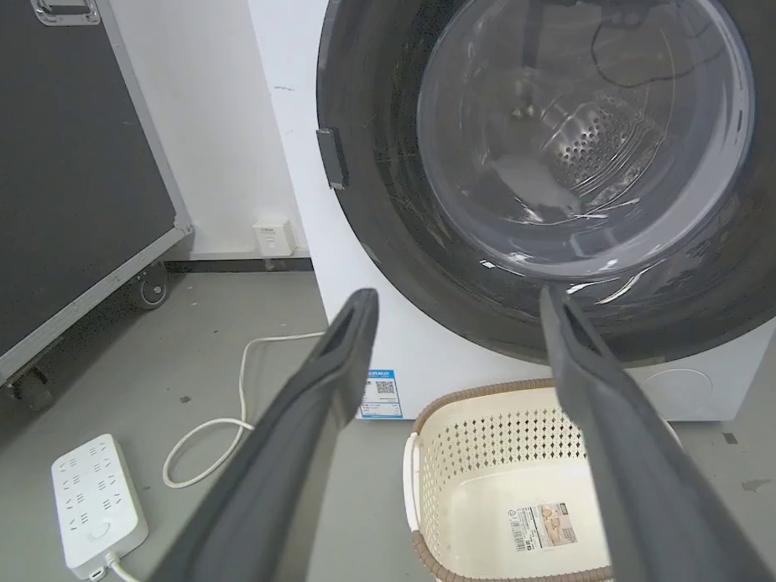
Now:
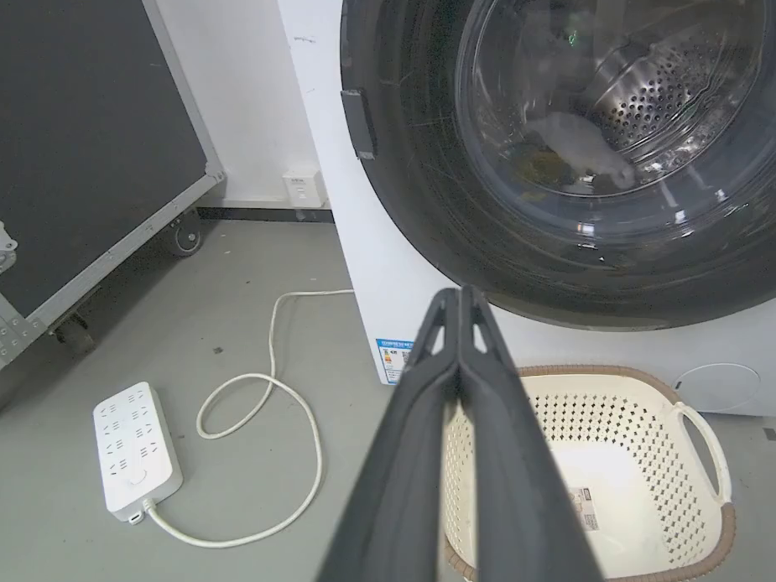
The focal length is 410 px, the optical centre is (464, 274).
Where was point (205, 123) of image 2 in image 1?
[176, 178]
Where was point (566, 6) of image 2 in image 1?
[510, 63]
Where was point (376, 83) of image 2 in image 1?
[349, 124]
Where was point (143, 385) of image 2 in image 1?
[106, 437]
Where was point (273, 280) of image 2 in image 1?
[241, 328]
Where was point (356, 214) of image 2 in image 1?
[330, 245]
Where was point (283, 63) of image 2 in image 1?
[254, 120]
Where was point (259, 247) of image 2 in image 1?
[227, 297]
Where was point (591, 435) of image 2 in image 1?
[563, 451]
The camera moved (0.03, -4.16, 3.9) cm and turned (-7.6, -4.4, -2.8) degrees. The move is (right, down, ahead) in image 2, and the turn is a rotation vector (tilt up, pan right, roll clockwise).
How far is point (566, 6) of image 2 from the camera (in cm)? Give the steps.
Same point in image 1: (510, 63)
Lens distortion: small
With the camera's turn undone = (510, 63) rotated by (7.6, 4.4, 2.8) degrees = (560, -11)
Shift in y = -11 - 6 = -17 px
Pixels from centre = -11 - 274 = -285 px
Depth = (focal length * move down - pixels from centre * move ahead) / shift = (410 * (-4.16) - (-285) * 3.9) / (-17) = (-1705.6 - (-1111.5)) / (-17) = -594.1 / (-17) = 34.9 cm
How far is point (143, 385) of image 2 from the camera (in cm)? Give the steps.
Same point in image 1: (106, 437)
Lens distortion: too large to triangulate
Depth by eye ≈ 72.7 cm
